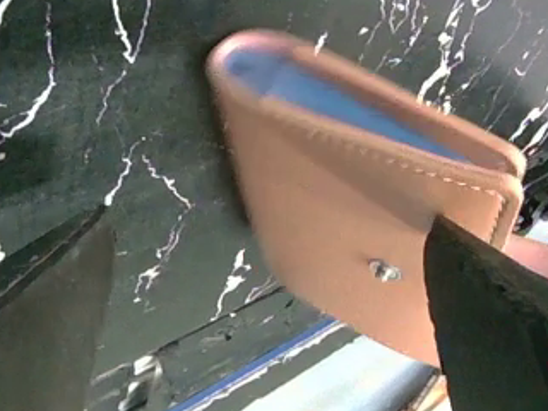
How far apart, point to point, are point (19, 218) and point (84, 201)? Report lengths in centimeters.

Straight line: 1.7 cm.

Let me know the depth of point (19, 218). Report lengths in centimeters.

Roughly 15.9 cm.

Which is farther out, point (240, 161) or point (5, 107)?

My answer is point (240, 161).

Please tell me the depth of point (132, 393) as seen from the camera. Report lengths in centimeters.

I'd say 28.0 cm.

Depth reading at point (115, 273)? Report lengths in centimeters.

20.5 cm from the camera.

From the camera, how far is point (84, 201)? Report lengths in centimeters.

Looks like 17.0 cm.

How far do you reckon point (5, 107) is from point (115, 273)? Report lengths in centimeters.

~8.3 cm

Please report the distance between the lens and point (540, 293). Report lengths in centimeters.

9.6 cm, roughly.

